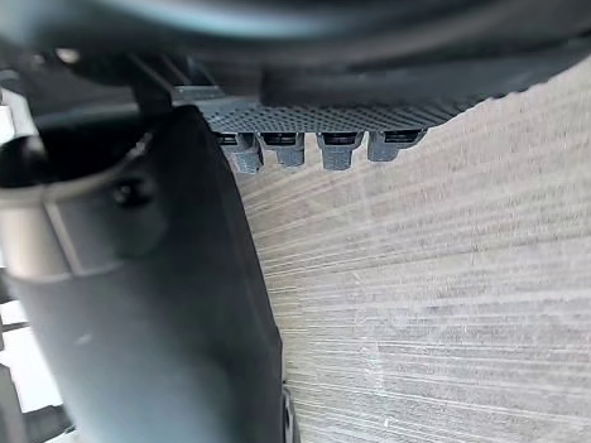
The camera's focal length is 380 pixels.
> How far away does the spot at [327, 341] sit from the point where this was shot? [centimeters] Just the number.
86.5
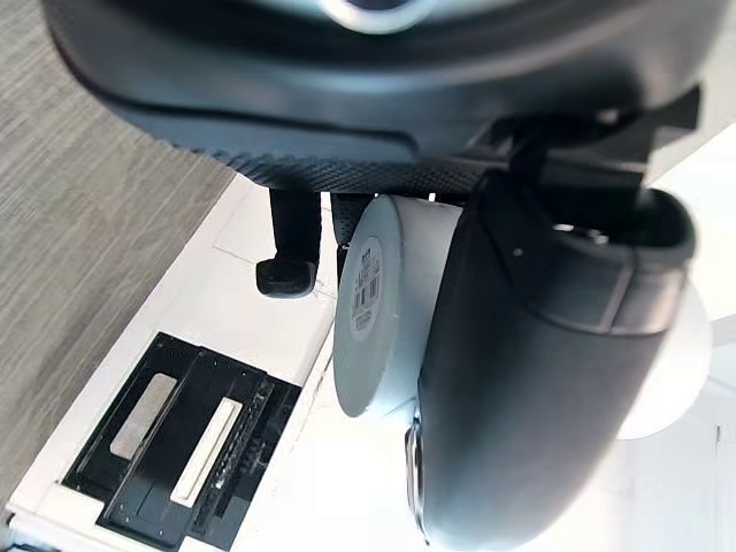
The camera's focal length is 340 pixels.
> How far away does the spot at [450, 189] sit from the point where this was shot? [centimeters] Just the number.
9.5
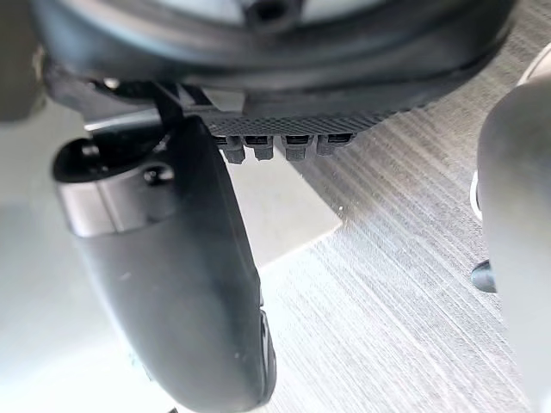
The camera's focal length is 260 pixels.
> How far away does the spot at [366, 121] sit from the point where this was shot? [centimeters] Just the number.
7.5
